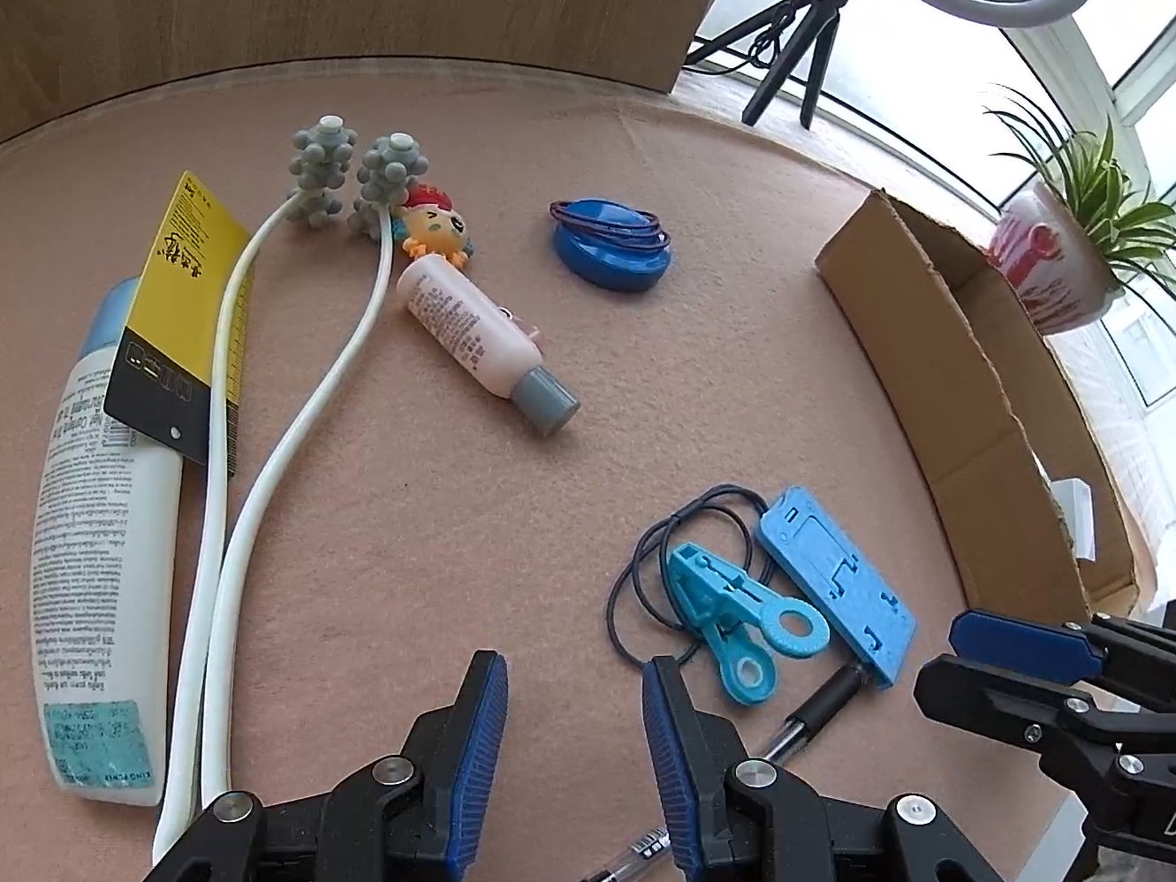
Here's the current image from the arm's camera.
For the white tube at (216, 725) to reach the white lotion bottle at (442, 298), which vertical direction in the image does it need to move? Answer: up
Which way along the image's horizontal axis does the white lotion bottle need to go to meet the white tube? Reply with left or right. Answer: left
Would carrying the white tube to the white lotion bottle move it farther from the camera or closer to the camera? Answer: farther
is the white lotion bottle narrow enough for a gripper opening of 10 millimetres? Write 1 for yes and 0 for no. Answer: 0
